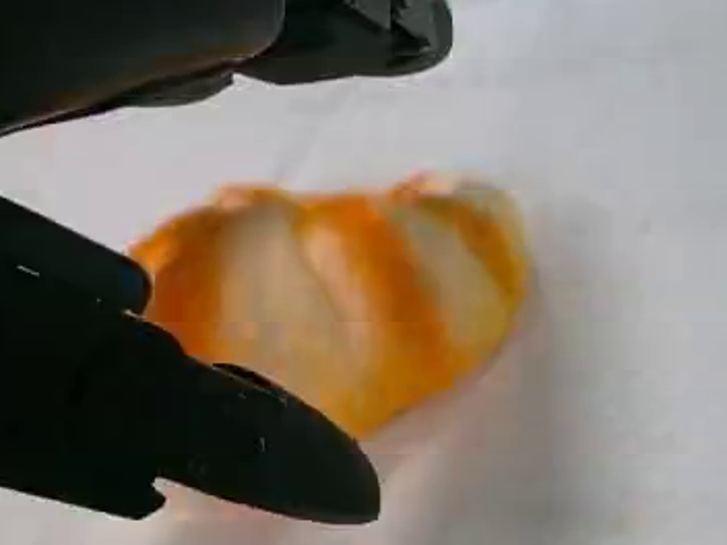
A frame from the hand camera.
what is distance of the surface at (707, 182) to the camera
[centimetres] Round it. Its depth is about 25 cm.
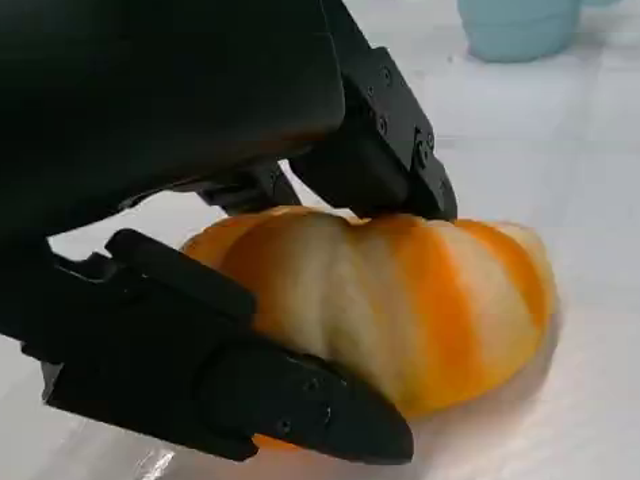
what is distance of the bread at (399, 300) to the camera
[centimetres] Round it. Its depth is about 13 cm.
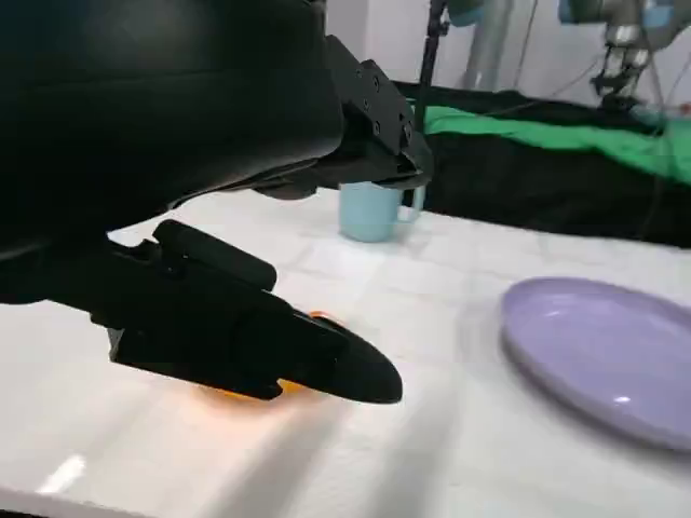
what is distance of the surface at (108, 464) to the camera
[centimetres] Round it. Its depth is about 21 cm.
